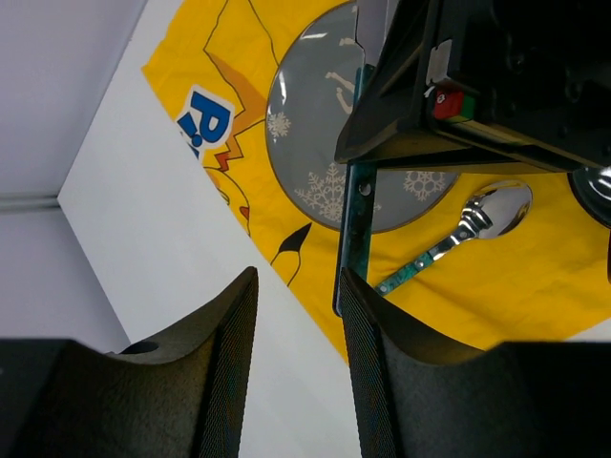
The surface at column 145, row 98 lies at a distance from the surface at column 476, row 139 of about 541 millimeters.
Comparing the surface at column 476, row 139 with the surface at column 440, row 66, the object at greater depth is the surface at column 476, row 139.
Of the pair the surface at column 145, row 98 and the surface at column 285, row 312, the one farther out is the surface at column 145, row 98.
